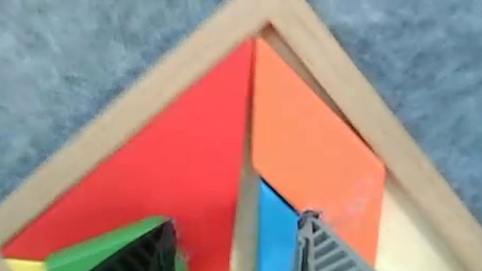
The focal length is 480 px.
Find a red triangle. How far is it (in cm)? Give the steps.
Location: (178, 166)
Edge pixels: (124, 145), (228, 268)
Span in the image = sqrt((228 - 124)**2 + (268 - 145)**2) = 161 px
True span ~ 4.5 cm
Depth = focal length * true span / span in the image = 480 * 4.5 / 161 = 13.4 cm
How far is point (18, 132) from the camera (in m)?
0.138
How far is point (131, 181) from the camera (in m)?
0.130
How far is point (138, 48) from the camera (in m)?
0.129
